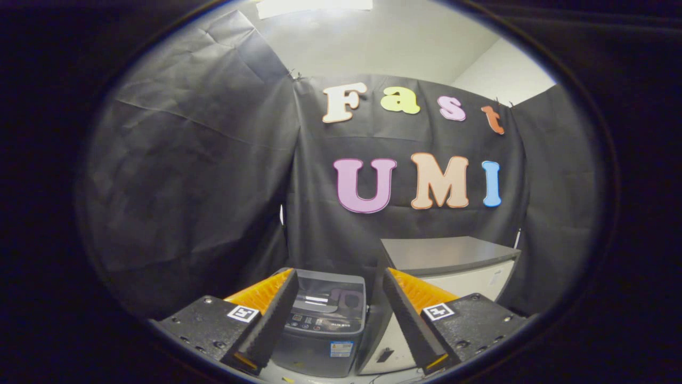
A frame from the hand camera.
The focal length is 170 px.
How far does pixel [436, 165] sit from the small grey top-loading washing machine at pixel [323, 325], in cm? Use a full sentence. The Euclidean distance from the small grey top-loading washing machine at pixel [323, 325] to pixel [436, 165] measures 83.9 cm.
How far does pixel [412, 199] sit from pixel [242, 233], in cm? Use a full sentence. The Euclidean distance from pixel [242, 233] to pixel [412, 199] measures 71.9 cm.
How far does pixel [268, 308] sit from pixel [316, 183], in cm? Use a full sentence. The Euclidean distance from pixel [316, 183] to pixel [268, 308] measures 81.0 cm.
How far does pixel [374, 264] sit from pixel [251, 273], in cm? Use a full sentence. The Euclidean distance from pixel [251, 273] to pixel [374, 264] measures 57.3 cm.
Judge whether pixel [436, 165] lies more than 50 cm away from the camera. Yes.
